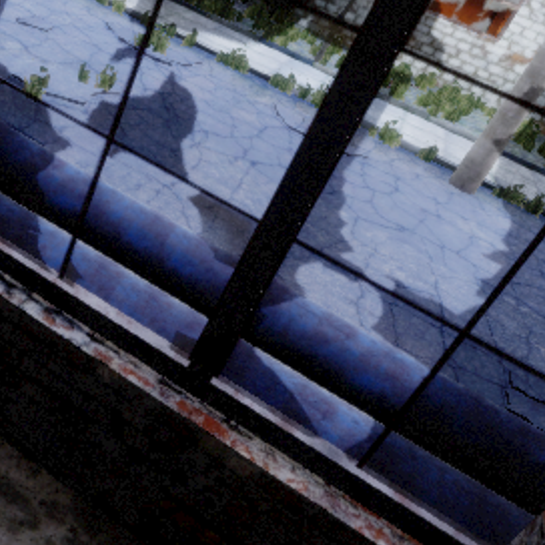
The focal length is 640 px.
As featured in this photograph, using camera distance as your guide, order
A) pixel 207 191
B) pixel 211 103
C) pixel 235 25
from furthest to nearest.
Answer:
pixel 235 25, pixel 211 103, pixel 207 191

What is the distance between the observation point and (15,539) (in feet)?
8.06

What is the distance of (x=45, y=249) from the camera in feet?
12.4

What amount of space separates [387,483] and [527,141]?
54.1 ft

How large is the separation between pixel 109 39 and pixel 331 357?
933 centimetres

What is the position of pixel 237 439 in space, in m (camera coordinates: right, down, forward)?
(-0.15, 0.59, 2.43)

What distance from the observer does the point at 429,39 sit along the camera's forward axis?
64.7 feet

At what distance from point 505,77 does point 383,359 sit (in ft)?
57.5

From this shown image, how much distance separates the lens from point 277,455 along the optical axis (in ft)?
8.11

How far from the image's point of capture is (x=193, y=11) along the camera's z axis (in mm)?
16088

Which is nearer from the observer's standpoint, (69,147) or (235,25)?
(69,147)

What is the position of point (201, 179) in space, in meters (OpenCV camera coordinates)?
(-0.97, -1.25, 8.41)

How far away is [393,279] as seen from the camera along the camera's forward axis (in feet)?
27.9

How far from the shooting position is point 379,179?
11.3 m

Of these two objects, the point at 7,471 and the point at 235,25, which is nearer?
the point at 7,471

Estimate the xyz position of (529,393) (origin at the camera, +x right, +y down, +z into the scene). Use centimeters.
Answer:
(254, 117, 767)

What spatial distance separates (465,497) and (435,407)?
2.41 feet

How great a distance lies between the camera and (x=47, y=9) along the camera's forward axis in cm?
1147

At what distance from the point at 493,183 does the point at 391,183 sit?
9.59 ft

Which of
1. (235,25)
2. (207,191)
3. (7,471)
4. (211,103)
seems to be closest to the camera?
(7,471)

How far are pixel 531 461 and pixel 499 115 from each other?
8.76 meters

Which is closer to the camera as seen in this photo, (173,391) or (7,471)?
(173,391)

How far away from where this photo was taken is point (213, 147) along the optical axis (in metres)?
9.44
